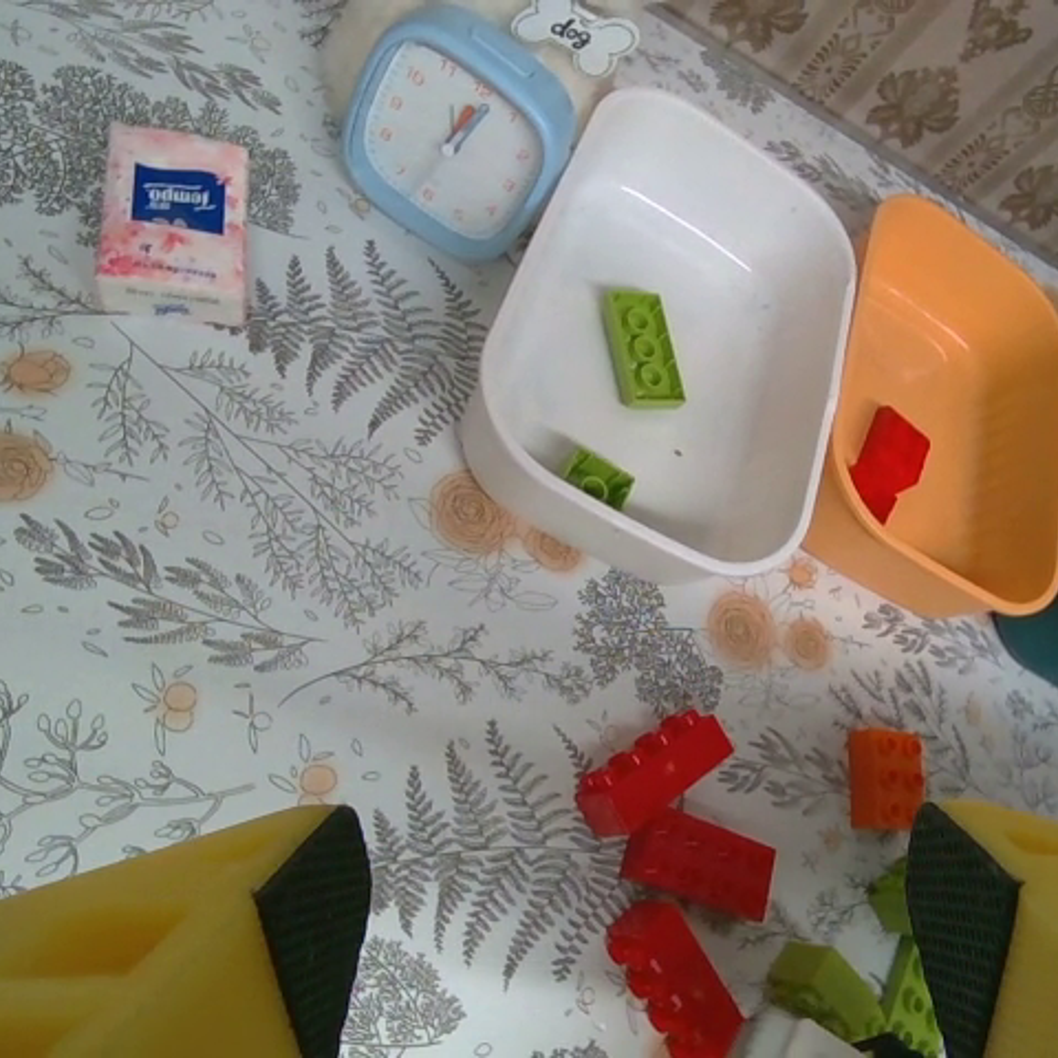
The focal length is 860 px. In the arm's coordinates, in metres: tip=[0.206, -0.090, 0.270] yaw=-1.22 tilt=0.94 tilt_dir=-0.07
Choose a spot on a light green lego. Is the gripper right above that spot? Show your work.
Light green lego: at (635, 320)
Where the gripper would land: (285, 864)
Gap right in the image ≈ 0.138 m
Gap up in the image ≈ 0.263 m
Image right, in the arm's axes = (cos(yaw), sin(yaw)) = (cos(-1.22), sin(-1.22)) = (0.344, -0.939)
Image up, in the arm's axes = (-sin(yaw), cos(yaw)) = (0.939, 0.344)
Move = gap right × image right + gap up × image up = 0.138 × (0.344, -0.939) + 0.263 × (0.939, 0.344) = (0.294, -0.039) m
New position = tip + move = (0.206, -0.090) + (0.294, -0.039) = (0.500, -0.129) m
Distance to move = √(0.294² + (-0.039)²) = 0.297 m
Lined up (within 0.02 m)? 0.297 ≥ 0.02, so no
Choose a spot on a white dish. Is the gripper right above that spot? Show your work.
White dish: at (668, 208)
Where the gripper would land: (285, 864)
Gap right in the image ≈ 0.160 m
Gap up in the image ≈ 0.345 m
Image right, in the arm's axes = (cos(yaw), sin(yaw)) = (cos(-1.22), sin(-1.22)) = (0.344, -0.939)
Image up, in the arm's axes = (-sin(yaw), cos(yaw)) = (0.939, 0.344)
Move = gap right × image right + gap up × image up = 0.160 × (0.344, -0.939) + 0.345 × (0.939, 0.344) = (0.379, -0.032) m
New position = tip + move = (0.206, -0.090) + (0.379, -0.032) = (0.585, -0.122) m
Distance to move = √(0.379² + (-0.032)²) = 0.380 m
Lined up (within 0.02 m)? 0.380 ≥ 0.02, so no
